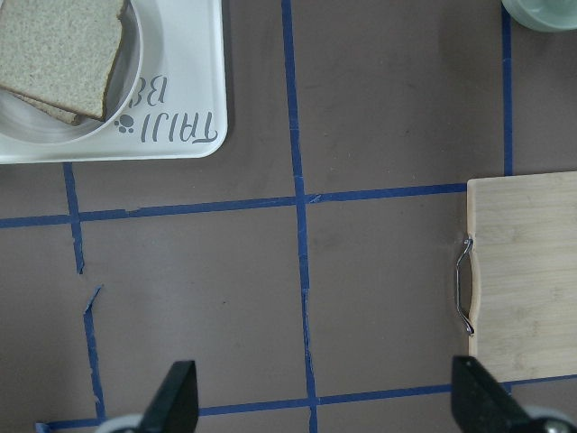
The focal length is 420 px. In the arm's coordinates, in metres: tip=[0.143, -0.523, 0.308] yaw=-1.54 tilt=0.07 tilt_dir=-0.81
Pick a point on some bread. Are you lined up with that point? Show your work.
Bread: pixel (59, 44)
Where the gripper would land: (287, 251)
Error right in the picture ≈ -0.210 m
Error up in the picture ≈ 0.208 m
Picture right, in the arm's axes = (cos(yaw), sin(yaw)) = (cos(-1.54), sin(-1.54)) = (0.031, -1.000)
Picture up, in the arm's axes = (-sin(yaw), cos(yaw)) = (1.000, 0.031)
Move = error right × picture right + error up × picture up = -0.210 × (0.031, -1.000) + 0.208 × (1.000, 0.031) = (0.201, 0.216) m
Target = tip + move = (0.143, -0.523) + (0.201, 0.216) = (0.344, -0.307) m
Distance to move = √(0.201² + 0.216²) = 0.295 m
Lined up (within 0.02 m)? 0.295 ≥ 0.02, so no
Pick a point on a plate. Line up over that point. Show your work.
Plate: pixel (24, 124)
Where the gripper would land: (287, 251)
Error right in the picture ≈ -0.271 m
Error up in the picture ≈ 0.143 m
Picture right, in the arm's axes = (cos(yaw), sin(yaw)) = (cos(-1.54), sin(-1.54)) = (0.031, -1.000)
Picture up, in the arm's axes = (-sin(yaw), cos(yaw)) = (1.000, 0.031)
Move = error right × picture right + error up × picture up = -0.271 × (0.031, -1.000) + 0.143 × (1.000, 0.031) = (0.135, 0.275) m
Target = tip + move = (0.143, -0.523) + (0.135, 0.275) = (0.278, -0.248) m
Distance to move = √(0.135² + 0.275²) = 0.306 m
Lined up before moving (within 0.02 m)? 0.306 ≥ 0.02, so no
